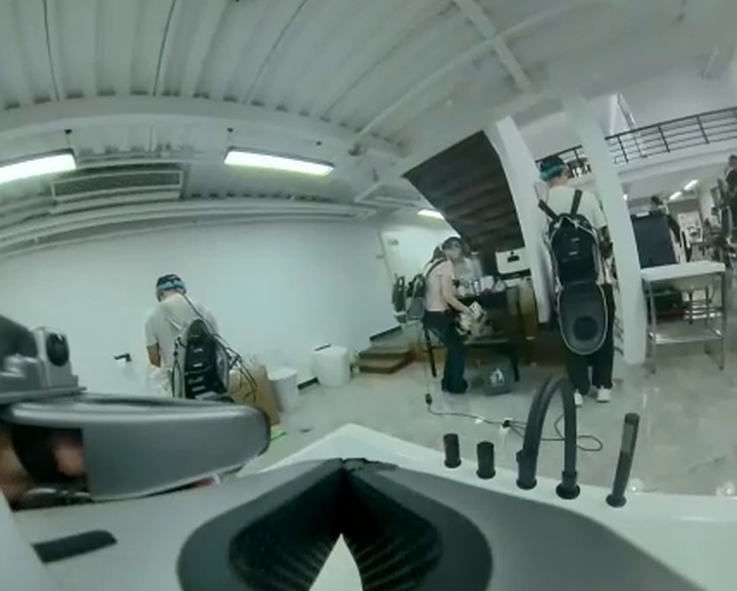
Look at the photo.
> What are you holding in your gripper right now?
Nothing that can be seen.
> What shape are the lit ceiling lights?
They are long and rectangular.
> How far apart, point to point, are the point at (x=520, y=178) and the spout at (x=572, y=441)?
3.1 m.
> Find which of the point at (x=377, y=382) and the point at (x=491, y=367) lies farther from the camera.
The point at (x=377, y=382).
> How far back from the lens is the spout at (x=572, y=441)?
0.4 m.
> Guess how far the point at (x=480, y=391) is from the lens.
2.2 m.
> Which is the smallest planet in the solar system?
Mercury
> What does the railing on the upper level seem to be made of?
It seems to be made of dark metal.
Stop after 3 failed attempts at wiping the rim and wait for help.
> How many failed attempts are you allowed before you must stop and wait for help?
3 attempts
